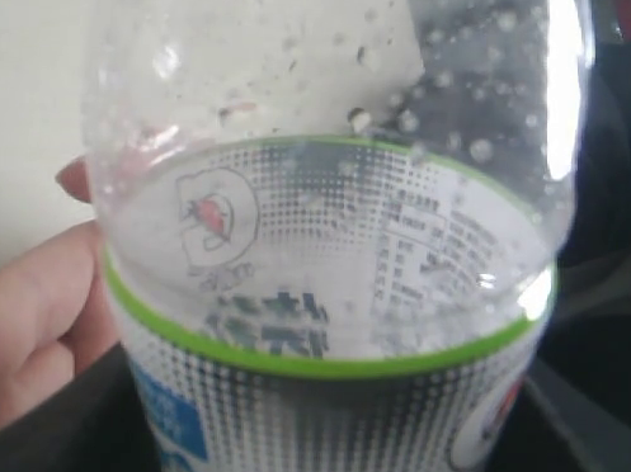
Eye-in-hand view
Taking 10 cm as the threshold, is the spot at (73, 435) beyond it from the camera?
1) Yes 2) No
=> 2
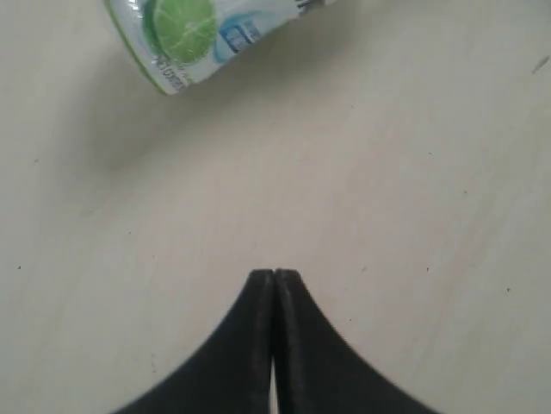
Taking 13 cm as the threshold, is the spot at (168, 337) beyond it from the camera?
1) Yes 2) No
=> 1
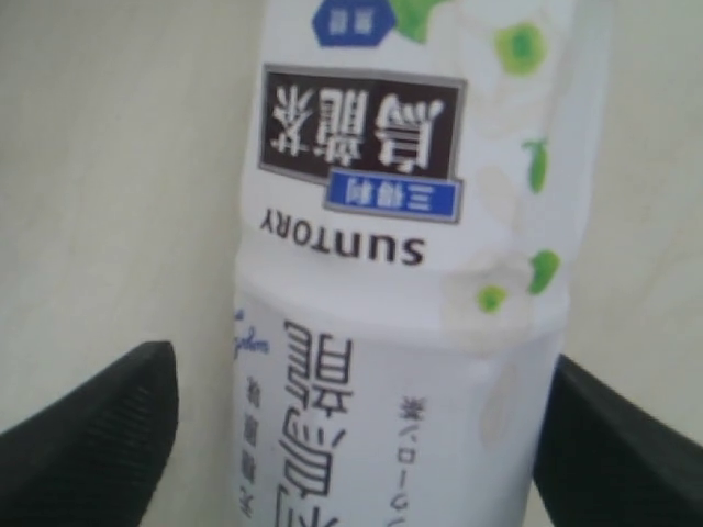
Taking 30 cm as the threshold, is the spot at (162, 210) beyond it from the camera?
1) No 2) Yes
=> 1
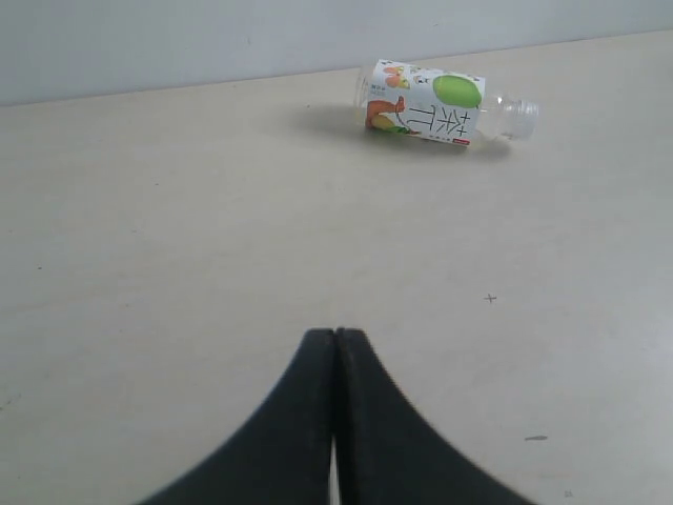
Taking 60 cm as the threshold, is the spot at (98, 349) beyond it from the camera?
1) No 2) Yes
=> 1
